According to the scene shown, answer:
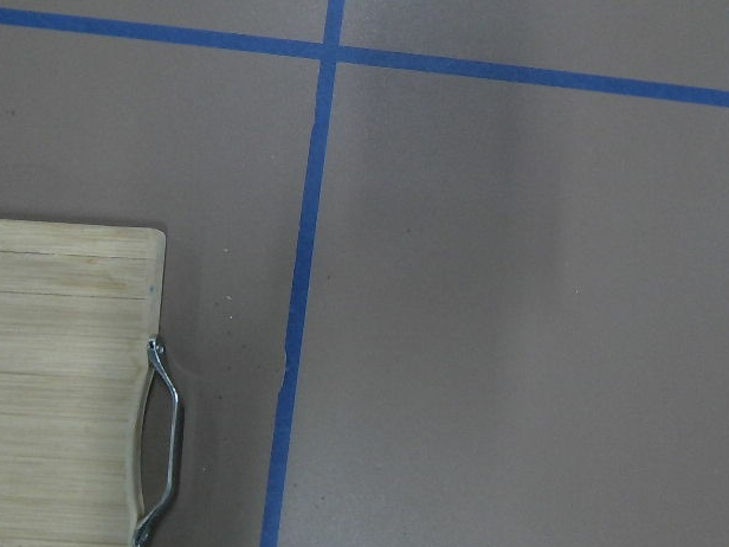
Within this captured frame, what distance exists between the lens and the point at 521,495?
32.8 cm

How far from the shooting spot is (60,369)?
31.2 cm

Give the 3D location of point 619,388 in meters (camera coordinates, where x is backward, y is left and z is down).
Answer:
(-0.334, -0.156, 0.071)

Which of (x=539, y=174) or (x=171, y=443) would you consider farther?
(x=539, y=174)

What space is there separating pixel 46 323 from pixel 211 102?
0.535ft

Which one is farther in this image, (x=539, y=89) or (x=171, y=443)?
(x=539, y=89)

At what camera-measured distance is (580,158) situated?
1.126 ft

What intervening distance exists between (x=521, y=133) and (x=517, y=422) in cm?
17.9

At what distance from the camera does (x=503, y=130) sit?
1.127 ft

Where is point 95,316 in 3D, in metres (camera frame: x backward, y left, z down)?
(-0.314, 0.155, 0.025)

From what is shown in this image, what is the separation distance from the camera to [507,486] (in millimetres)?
328

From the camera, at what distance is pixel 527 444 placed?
0.330 meters

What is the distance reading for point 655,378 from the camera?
33.5 centimetres

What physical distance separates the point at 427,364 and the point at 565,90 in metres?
0.193

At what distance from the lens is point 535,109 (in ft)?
1.132

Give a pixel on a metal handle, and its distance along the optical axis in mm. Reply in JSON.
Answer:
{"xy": [174, 437], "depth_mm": 320}

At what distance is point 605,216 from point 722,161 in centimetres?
8.5
